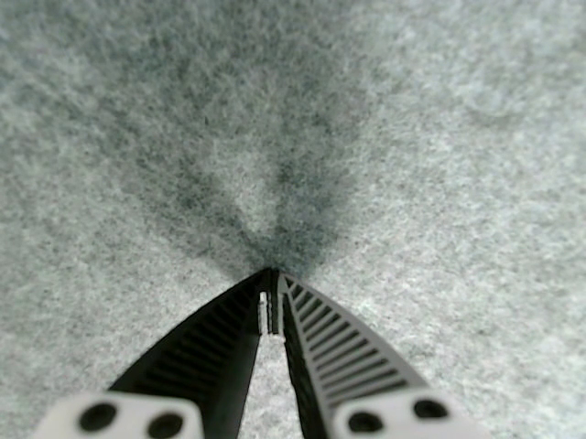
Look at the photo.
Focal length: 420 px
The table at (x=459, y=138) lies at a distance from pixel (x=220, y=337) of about 9 centimetres.
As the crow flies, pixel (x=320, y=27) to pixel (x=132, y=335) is 13 centimetres.
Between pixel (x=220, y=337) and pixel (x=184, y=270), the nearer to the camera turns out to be pixel (x=220, y=337).
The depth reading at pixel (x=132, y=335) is 16 centimetres.
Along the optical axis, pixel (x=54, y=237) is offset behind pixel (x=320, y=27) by 3 centimetres.
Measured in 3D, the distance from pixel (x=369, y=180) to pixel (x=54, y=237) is 11 centimetres.
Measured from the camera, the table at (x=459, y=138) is 12 centimetres away.
